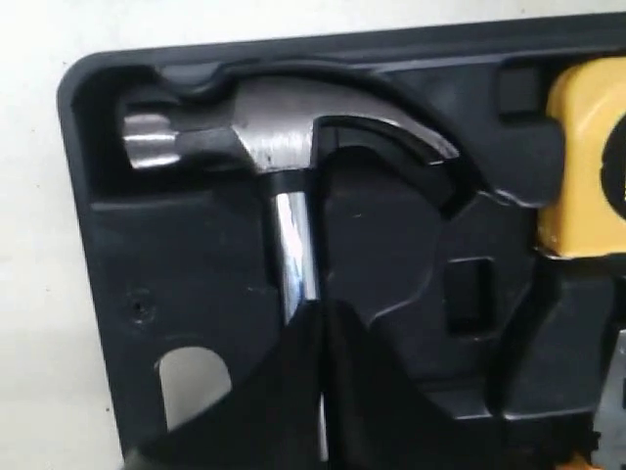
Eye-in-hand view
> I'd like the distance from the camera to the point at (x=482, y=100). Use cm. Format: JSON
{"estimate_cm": 13.9}
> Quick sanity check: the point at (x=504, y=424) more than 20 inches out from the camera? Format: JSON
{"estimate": false}
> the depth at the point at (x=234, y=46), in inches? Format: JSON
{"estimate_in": 5.3}
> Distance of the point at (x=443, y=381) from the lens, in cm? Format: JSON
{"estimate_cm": 17.0}
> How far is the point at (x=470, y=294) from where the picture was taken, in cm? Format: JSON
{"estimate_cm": 17.2}
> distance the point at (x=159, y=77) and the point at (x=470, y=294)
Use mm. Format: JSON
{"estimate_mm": 124}
